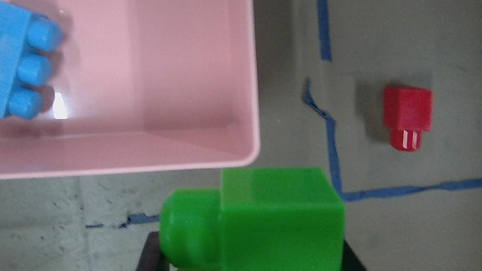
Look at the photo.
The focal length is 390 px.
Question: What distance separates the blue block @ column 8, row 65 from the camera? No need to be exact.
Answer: 33 cm

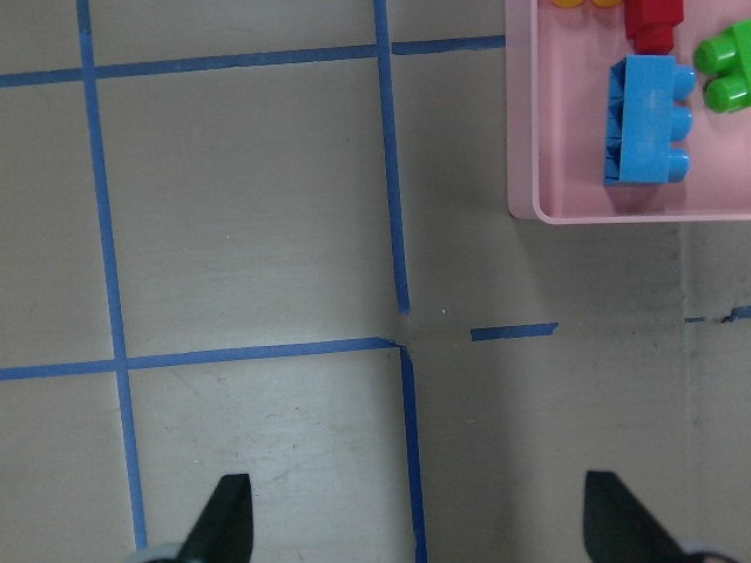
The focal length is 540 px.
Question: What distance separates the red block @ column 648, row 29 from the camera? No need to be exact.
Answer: 43 cm

